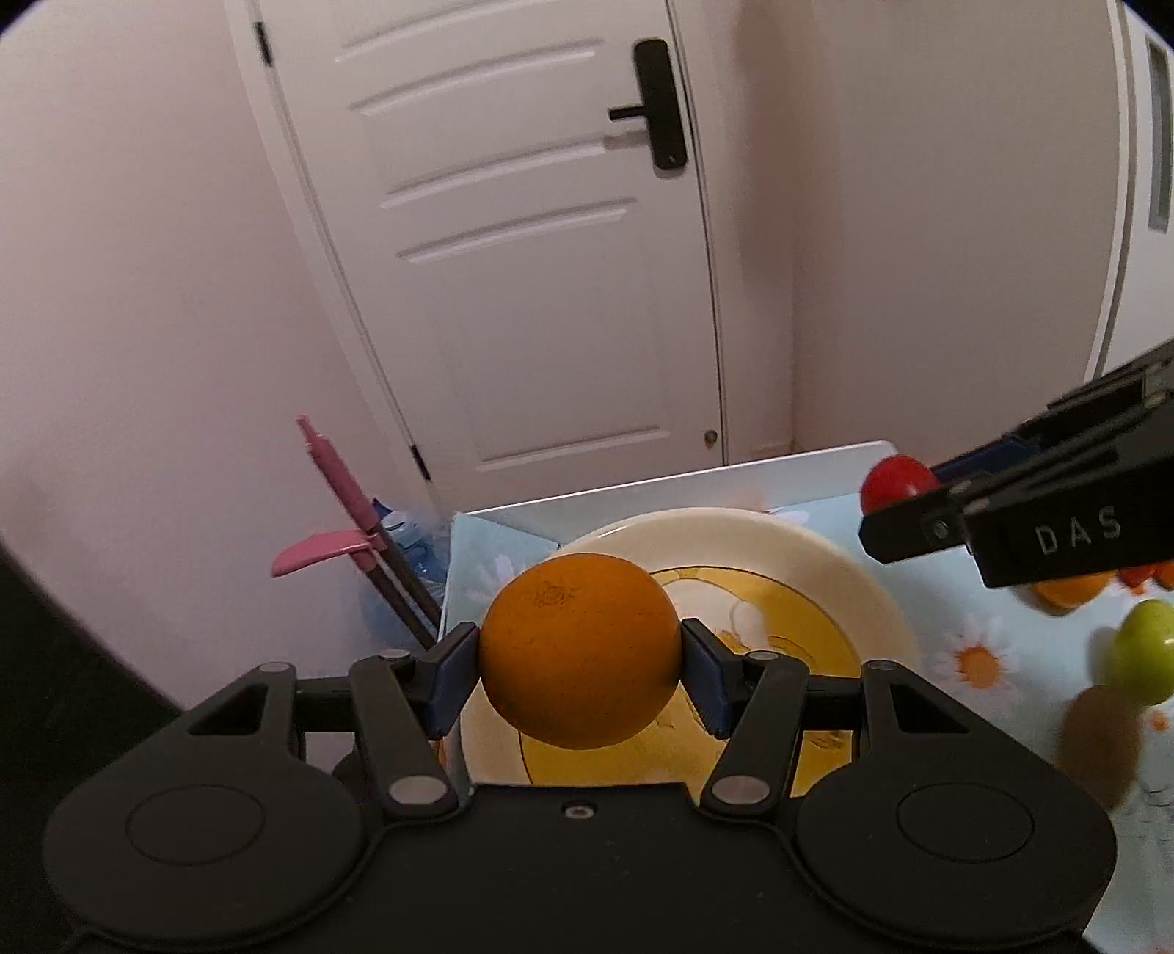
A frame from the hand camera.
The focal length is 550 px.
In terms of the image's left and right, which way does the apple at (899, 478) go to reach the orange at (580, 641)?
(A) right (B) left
(B)
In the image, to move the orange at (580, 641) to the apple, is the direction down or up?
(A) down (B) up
(B)
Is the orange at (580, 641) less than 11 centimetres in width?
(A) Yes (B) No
(A)
